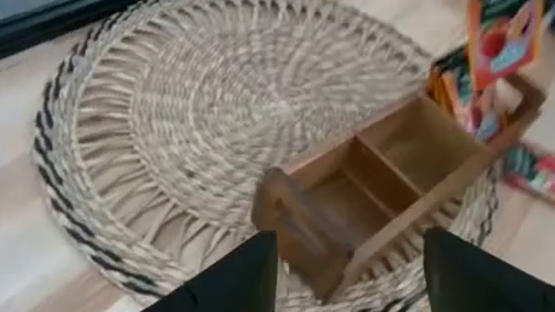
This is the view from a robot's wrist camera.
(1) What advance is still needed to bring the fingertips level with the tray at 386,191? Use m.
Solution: 0.193 meters
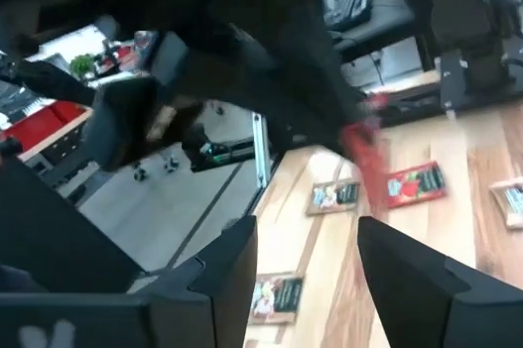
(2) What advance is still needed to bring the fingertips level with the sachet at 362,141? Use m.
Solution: 0.018 meters
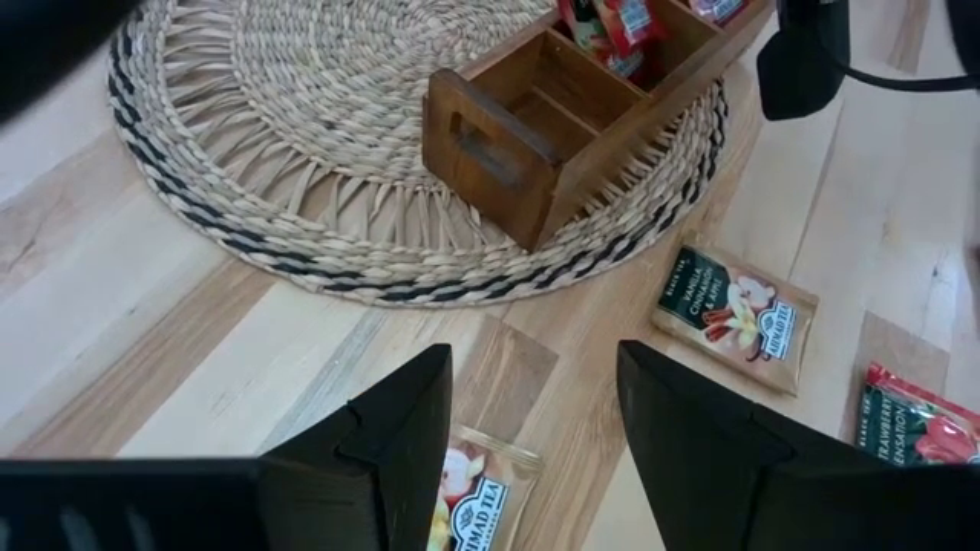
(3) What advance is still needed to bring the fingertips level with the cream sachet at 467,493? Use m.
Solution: 0.059 meters
